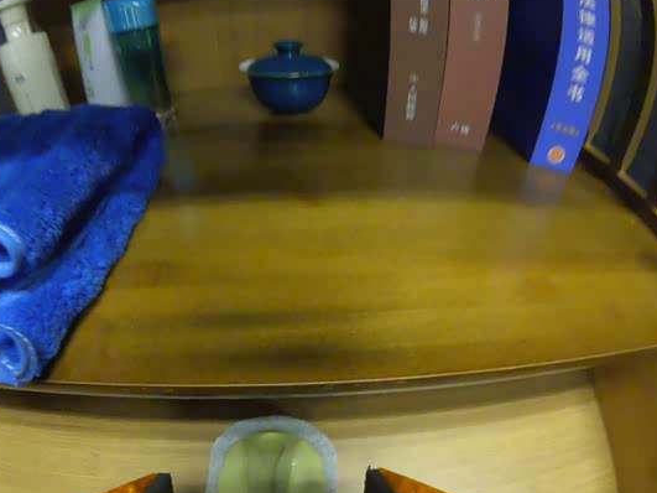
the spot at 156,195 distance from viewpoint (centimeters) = 22
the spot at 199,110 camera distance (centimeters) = 32
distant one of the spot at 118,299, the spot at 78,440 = spot at 78,440
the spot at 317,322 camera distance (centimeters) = 15
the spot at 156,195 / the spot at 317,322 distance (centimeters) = 13
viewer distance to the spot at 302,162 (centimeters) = 25
